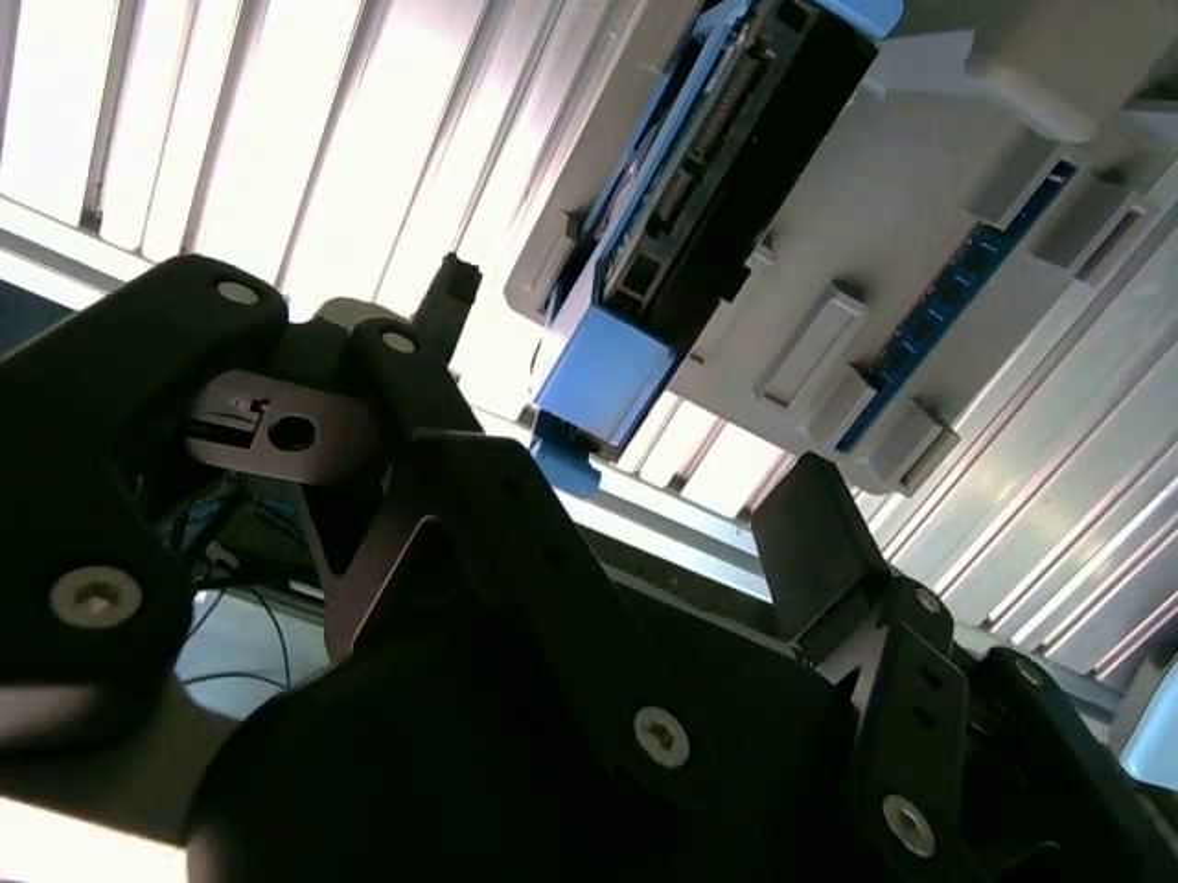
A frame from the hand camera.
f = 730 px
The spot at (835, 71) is fifteen centimetres above the tabletop.
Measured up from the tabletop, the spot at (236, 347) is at twenty-two centimetres.
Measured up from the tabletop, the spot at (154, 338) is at twenty-two centimetres.
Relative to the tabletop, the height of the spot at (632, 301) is fifteen centimetres.
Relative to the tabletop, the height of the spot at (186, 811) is twenty-seven centimetres.
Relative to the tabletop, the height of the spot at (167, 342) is twenty-two centimetres.
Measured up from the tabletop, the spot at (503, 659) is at twenty-five centimetres.
